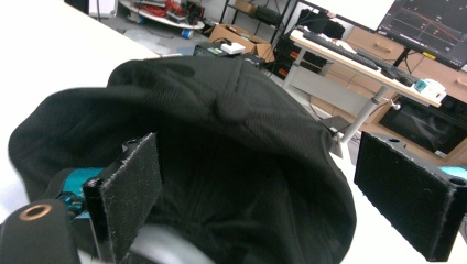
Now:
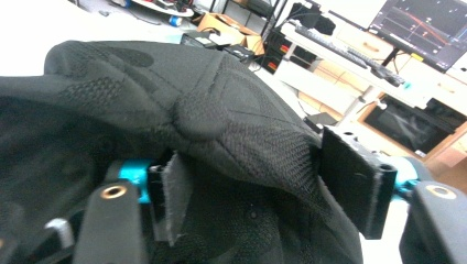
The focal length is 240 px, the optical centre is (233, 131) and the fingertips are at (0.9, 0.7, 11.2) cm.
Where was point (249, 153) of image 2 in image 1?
[264, 131]
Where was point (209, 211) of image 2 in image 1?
[235, 178]
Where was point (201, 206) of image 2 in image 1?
[228, 175]
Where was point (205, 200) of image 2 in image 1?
[232, 170]
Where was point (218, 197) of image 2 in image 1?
[241, 168]
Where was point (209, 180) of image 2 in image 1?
[236, 155]
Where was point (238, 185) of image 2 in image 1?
[256, 158]
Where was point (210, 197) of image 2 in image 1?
[235, 168]
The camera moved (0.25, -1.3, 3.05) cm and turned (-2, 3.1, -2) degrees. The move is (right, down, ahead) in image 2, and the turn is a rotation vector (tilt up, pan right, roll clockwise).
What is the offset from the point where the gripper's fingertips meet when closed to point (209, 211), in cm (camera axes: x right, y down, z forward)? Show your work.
Same point in image 1: (235, 178)
Lens distortion: small
Without the rotation = (235, 178) rotated by (2, -3.1, 2) degrees = (221, 169)
Parallax in y = 169 - 211 = -42 px
Pixels from centre = 169 - 131 = 38 px
Depth = (focal length · move down - pixels from centre · move ahead) / parallax = (240 · (-1.3) - 38 · 3.05) / (-42) = (-312 - 115.9) / (-42) = -427.9 / (-42) = 10.2 cm
Right of the camera = (x - centre x) · depth / focal length = (209 - 233) · 10.2 / 240 = -1.0 cm
Down from the camera = (y - centre y) · depth / focal length = (211 - 131) · 10.2 / 240 = 3.4 cm
From the fingertips = (right, down, depth) - fingertips = (-1.0, 3.4, 10.2) - (0.9, 0.7, 11.2) = (-1.9, 2.7, -1.0) cm
Would closing now pinch that exact spot? no
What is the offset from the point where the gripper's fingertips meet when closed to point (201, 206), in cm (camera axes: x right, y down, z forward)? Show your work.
Same point in image 1: (228, 175)
Lens distortion: small
Without the rotation = (228, 175) rotated by (2, -3.1, 2) degrees = (214, 166)
Parallax in y = 166 - 206 = -40 px
Pixels from centre = 166 - 131 = 35 px
Depth = (focal length · move down - pixels from centre · move ahead) / parallax = (240 · (-1.3) - 35 · 3.05) / (-40) = (-312 - 106.75) / (-40) = -418.75 / (-40) = 10.5 cm
Right of the camera = (x - centre x) · depth / focal length = (201 - 233) · 10.5 / 240 = -1.4 cm
Down from the camera = (y - centre y) · depth / focal length = (206 - 131) · 10.5 / 240 = 3.3 cm
From the fingertips = (right, down, depth) - fingertips = (-1.4, 3.3, 10.5) - (0.9, 0.7, 11.2) = (-2.3, 2.6, -0.7) cm
Would closing now pinch that exact spot? no
